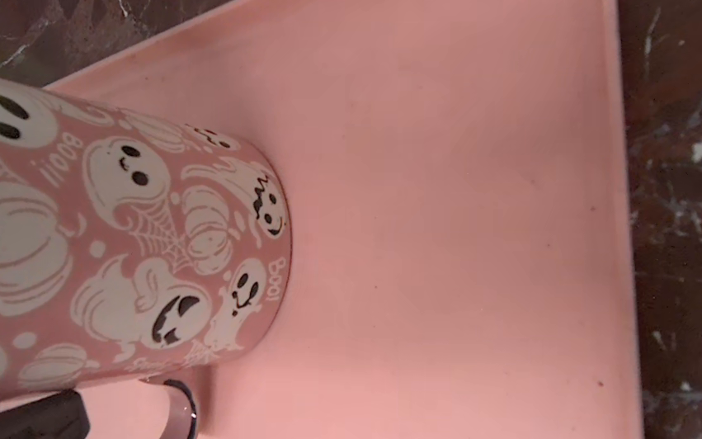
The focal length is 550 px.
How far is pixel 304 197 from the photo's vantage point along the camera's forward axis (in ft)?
0.667

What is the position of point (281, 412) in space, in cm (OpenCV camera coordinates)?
(-2.6, 6.7, 20.4)

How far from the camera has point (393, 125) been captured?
18.4cm

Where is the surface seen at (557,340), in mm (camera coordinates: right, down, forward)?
(55, 30, 151)

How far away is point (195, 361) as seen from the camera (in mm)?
184

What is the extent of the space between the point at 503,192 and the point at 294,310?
86 millimetres

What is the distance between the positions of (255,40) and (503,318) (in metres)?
0.139

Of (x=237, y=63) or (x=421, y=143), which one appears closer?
(x=421, y=143)

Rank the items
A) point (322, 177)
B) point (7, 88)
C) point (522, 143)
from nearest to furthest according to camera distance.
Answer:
1. point (7, 88)
2. point (522, 143)
3. point (322, 177)

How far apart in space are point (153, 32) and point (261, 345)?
15.3cm

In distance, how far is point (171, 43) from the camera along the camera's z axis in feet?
0.790

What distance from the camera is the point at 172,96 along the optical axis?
0.251 m

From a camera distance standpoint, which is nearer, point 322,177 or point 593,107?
point 593,107

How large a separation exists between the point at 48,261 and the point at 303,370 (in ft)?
0.319

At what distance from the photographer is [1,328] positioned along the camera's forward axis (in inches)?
4.90

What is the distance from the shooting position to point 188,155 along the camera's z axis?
6.86 inches

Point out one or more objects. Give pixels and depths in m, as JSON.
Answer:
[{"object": "pink tray", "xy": [408, 158], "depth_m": 0.180}, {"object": "pink mug", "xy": [83, 228], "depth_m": 0.137}]

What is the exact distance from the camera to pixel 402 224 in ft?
0.591
